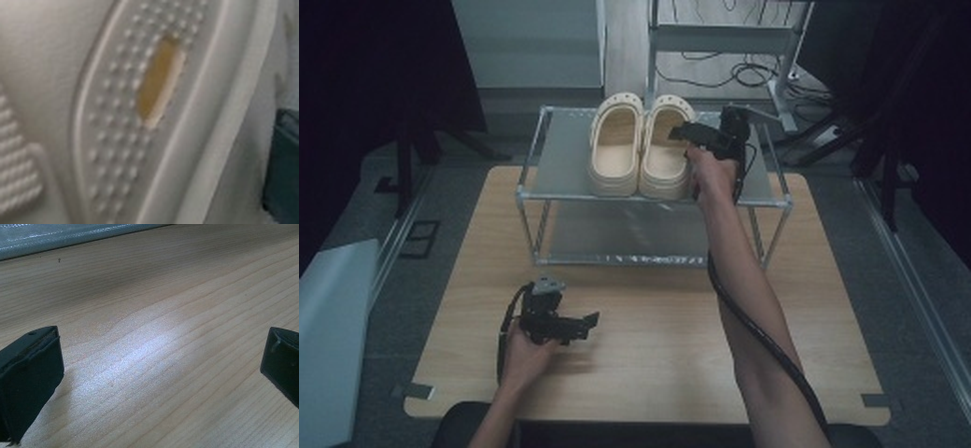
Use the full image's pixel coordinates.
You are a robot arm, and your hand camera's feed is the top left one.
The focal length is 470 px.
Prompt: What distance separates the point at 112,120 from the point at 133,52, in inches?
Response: Looks like 0.5 inches.

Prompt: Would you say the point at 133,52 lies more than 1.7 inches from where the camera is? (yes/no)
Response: yes

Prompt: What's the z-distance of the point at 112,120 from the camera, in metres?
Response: I'd estimate 0.078 metres.

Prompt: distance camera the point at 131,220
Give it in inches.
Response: Roughly 3.1 inches from the viewpoint.

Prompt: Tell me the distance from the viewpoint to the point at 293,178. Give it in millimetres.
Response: 87 millimetres.

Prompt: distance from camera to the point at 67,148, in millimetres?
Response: I'd estimate 72 millimetres.

